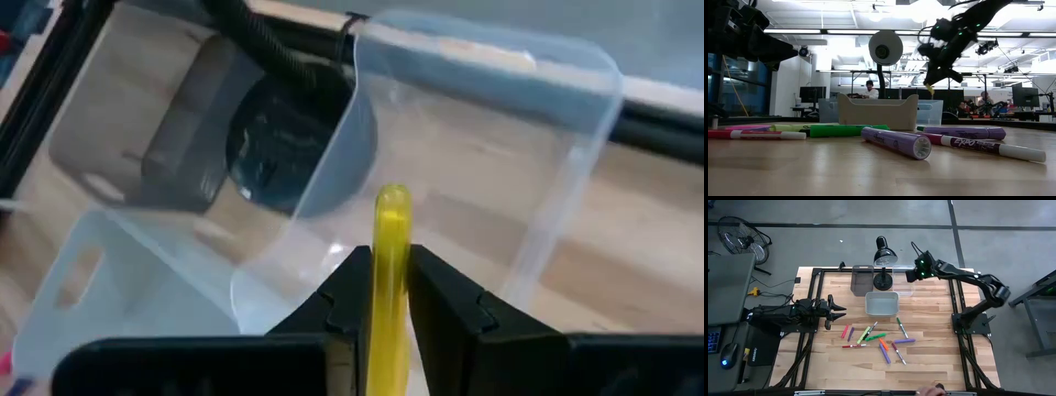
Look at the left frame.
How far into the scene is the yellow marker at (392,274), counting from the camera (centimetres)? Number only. 9.9
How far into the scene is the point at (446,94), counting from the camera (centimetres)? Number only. 25.9
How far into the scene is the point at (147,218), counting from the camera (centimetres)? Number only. 30.1
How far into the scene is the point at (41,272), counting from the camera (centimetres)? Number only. 41.5
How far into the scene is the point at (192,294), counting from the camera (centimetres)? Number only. 31.2
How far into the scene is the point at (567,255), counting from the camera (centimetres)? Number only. 21.1
